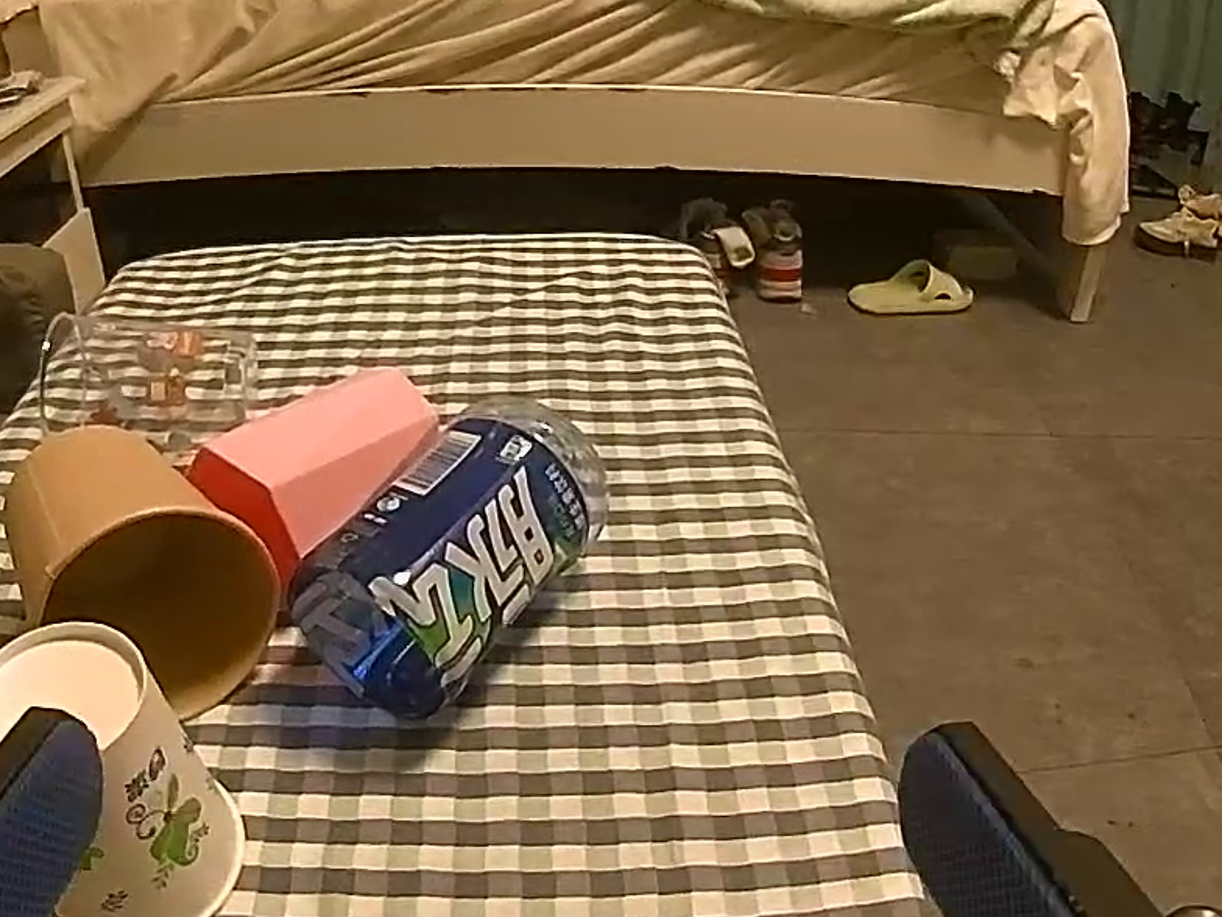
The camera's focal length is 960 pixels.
The breadth of the bottle seen at (x=501, y=504) is about 6.1 centimeters.
The longest visible dimension of the bottle seen at (x=501, y=504) is 12.0 centimeters.
Measured from the camera, the farther of the pink block and the white paper cup seen at (x=162, y=864) is the pink block.
